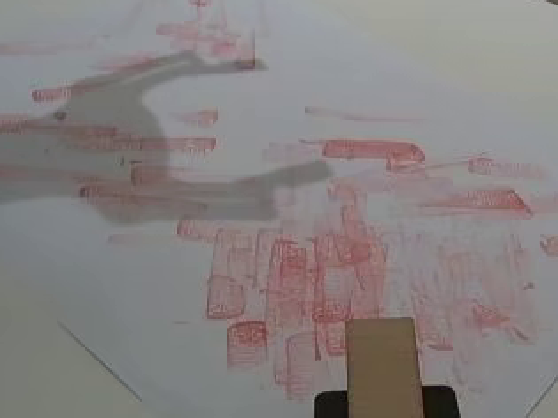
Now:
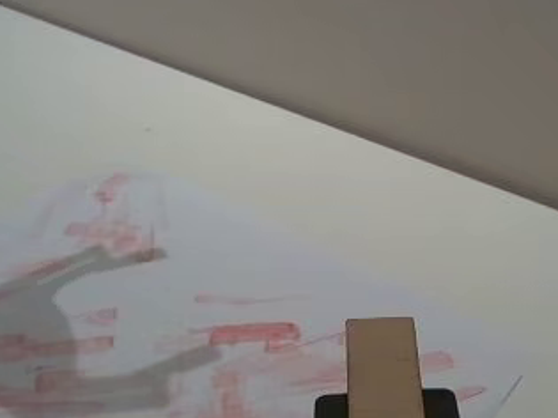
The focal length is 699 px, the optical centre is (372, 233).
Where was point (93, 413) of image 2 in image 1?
[195, 212]
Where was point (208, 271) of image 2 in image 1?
[317, 84]
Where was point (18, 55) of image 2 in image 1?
out of view
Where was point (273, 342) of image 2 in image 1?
[395, 161]
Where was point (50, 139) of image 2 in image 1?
out of view
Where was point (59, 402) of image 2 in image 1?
[157, 198]
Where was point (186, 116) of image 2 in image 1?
out of view
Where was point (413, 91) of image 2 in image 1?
out of view
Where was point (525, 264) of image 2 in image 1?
out of view
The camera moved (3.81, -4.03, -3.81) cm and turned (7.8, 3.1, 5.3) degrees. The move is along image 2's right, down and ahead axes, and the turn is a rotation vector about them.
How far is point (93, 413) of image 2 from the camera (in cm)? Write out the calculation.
Same point in image 1: (195, 212)
Lens distortion: small
With the camera's turn undone = (195, 212) rotated by (-7.8, -3.1, -5.3) degrees = (156, 326)
Disparity in y = 326 − 413 = -87 px
Pixels from centre = 326 − 233 = 93 px
Depth = (focal length × move down − pixels from centre × move ahead) / disparity = (699 × (-4.03) − 93 × (-3.81)) / (-87) = (-2816.97 − (-354.33)) / (-87) = -2462.64 / (-87) = 28.3 cm
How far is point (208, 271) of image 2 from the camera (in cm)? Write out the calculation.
Same point in image 1: (317, 84)
Lens distortion: small
With the camera's turn undone = (317, 84) rotated by (-7.8, -3.1, -5.3) degrees = (271, 188)
Disparity in y = 188 − 271 = -83 px
Pixels from centre = 188 − 233 = -45 px
Depth = (focal length × move down − pixels from centre × move ahead) / disparity = (699 × (-4.03) − (-45) × (-3.81)) / (-83) = (-2816.97 − 171.45) / (-83) = -2988.42 / (-83) = 36.0 cm
